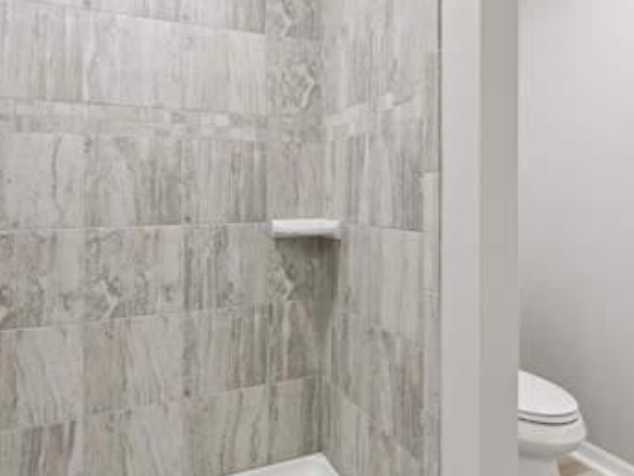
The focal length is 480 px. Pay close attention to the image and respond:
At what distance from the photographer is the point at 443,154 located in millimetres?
1109

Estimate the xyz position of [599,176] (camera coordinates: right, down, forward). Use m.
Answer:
(1.30, -0.29, 2.11)

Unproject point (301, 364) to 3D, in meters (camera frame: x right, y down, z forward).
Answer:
(-0.05, 0.46, 1.85)

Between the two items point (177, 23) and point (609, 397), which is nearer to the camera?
point (177, 23)

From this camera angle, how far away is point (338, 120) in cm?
168

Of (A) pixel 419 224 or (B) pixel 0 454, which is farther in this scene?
(B) pixel 0 454

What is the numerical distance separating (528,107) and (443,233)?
178 centimetres

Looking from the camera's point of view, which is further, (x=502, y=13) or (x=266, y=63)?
(x=266, y=63)

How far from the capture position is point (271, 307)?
1.80 m

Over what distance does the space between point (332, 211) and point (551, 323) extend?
1.40 metres

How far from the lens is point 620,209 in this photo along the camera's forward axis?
79.9 inches

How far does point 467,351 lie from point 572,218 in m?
1.56

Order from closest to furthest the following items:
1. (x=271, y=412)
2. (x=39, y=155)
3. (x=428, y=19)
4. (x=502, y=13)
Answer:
(x=502, y=13), (x=428, y=19), (x=39, y=155), (x=271, y=412)

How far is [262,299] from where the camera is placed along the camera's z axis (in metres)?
1.79

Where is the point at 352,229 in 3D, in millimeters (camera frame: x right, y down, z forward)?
(123, -33, 1596)

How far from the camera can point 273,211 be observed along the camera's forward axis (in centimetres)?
178

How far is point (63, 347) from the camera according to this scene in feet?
5.15

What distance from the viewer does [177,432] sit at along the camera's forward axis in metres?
1.71

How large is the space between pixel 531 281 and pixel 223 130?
179cm

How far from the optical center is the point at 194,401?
1.72 m

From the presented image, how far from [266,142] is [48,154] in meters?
0.69

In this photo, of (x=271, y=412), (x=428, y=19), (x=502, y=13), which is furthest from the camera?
(x=271, y=412)

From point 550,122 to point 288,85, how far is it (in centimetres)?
145
